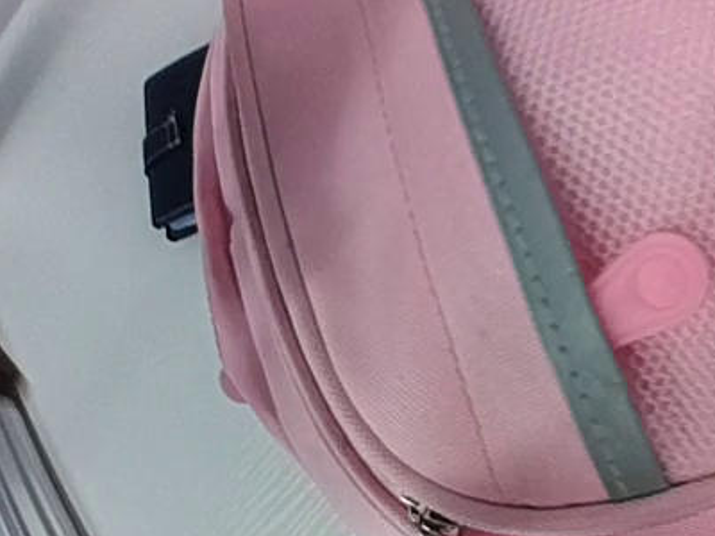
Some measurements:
I'd like the distance from the camera to the spot at pixel (x=594, y=188). I'd say 95 mm.
Give the depth of the spot at pixel (x=544, y=118) relative to the camera. I'd estimate 100 mm.
closer one? the spot at pixel (x=633, y=360) / the spot at pixel (x=115, y=59) It looks like the spot at pixel (x=633, y=360) is nearer.
Tell me the distance between the camera and the spot at pixel (x=630, y=327). Approximately 89 mm.
Please report the distance between the lens and the spot at pixel (x=9, y=336). It's 435 mm away.
what depth is the spot at pixel (x=674, y=469) at Somewhere near 87 mm.
Using depth, how far is the spot at pixel (x=9, y=336) from the spot at pixel (x=115, y=59)? My estimate is 228 mm.
How far does the spot at pixel (x=544, y=118) sit from the spot at pixel (x=630, y=327)? Roughly 38 mm.
